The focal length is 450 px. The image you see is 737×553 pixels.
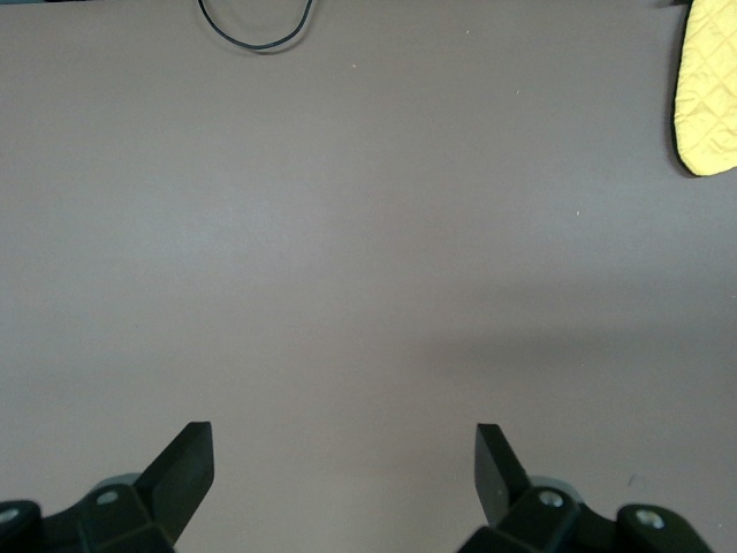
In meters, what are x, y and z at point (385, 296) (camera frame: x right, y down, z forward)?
(0.018, 0.021, 0.607)

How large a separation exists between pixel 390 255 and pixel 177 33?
41.2 cm

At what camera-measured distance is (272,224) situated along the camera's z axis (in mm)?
604

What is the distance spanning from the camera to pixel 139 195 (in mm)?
605

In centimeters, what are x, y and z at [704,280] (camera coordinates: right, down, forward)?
(44.9, -0.1, 59.8)

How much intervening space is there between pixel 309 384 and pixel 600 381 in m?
0.40

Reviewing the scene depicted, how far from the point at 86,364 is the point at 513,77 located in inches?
27.68

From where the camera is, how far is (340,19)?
58.8 cm

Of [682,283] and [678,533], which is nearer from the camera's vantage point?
[678,533]

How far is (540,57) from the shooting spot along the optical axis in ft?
1.92

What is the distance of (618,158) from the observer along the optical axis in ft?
1.94

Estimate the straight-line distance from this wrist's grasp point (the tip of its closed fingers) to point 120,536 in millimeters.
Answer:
88

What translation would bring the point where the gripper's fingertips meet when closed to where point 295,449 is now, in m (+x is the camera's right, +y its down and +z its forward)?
(-0.097, 0.173, 0.457)

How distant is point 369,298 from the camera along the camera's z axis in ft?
1.99

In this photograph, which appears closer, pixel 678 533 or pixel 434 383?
pixel 678 533

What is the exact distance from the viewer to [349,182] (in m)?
0.60

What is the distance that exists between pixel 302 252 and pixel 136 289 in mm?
236

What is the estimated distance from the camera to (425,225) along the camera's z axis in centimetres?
60.1

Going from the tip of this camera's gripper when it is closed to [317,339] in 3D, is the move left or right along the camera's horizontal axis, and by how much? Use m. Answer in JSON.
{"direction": "left", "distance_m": 0.065}

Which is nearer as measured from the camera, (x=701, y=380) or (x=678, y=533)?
(x=678, y=533)

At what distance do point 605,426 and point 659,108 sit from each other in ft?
1.43

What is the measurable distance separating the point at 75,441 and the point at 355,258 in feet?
1.56

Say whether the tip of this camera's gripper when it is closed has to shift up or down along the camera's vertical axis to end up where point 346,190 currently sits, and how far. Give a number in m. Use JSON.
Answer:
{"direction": "up", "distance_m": 0.184}

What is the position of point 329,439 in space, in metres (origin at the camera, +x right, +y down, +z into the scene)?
(-0.059, 0.220, 0.620)

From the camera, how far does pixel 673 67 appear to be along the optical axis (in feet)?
1.91
